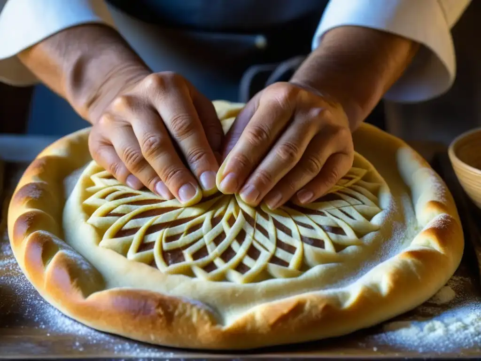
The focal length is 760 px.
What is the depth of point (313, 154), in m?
0.630
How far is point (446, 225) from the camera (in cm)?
62.6
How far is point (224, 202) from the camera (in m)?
0.632
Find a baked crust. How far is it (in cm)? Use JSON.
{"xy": [227, 303], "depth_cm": 56.0}
